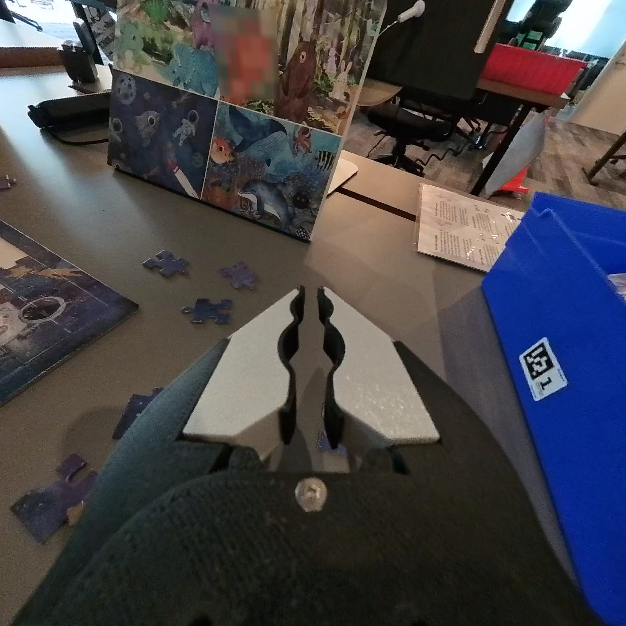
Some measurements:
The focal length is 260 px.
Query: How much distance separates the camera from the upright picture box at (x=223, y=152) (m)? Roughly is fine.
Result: Roughly 0.31 m.
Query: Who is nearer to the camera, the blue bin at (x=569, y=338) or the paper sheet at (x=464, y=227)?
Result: The blue bin.
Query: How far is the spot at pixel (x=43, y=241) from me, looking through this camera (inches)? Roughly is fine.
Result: Roughly 10 in.
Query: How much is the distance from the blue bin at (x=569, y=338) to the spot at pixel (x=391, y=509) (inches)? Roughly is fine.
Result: Roughly 8 in.
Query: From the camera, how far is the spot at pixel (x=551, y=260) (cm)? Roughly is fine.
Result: Roughly 20 cm.
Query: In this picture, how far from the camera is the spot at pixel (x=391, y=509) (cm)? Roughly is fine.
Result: Roughly 5 cm.
